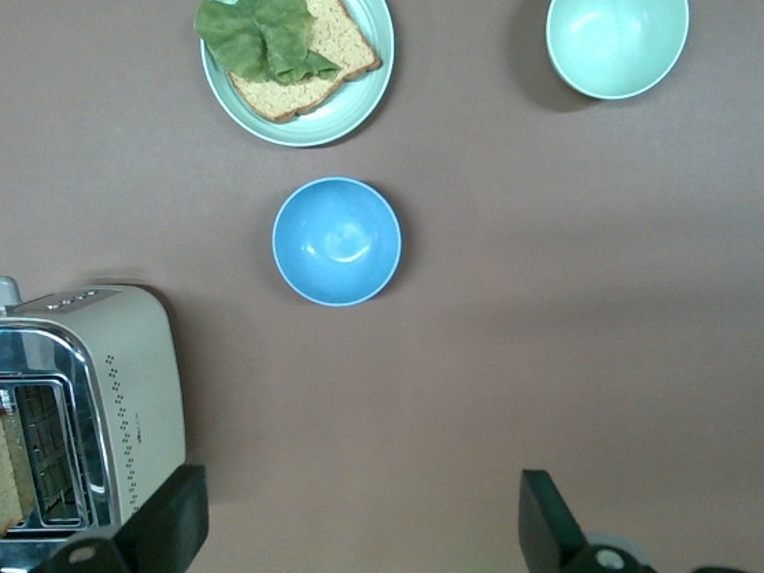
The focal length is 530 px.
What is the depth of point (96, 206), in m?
0.605
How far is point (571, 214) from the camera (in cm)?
59.4
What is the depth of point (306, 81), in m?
0.549
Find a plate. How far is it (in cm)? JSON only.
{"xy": [353, 103], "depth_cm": 57.0}
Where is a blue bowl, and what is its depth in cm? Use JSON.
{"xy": [336, 240], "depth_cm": 60.0}
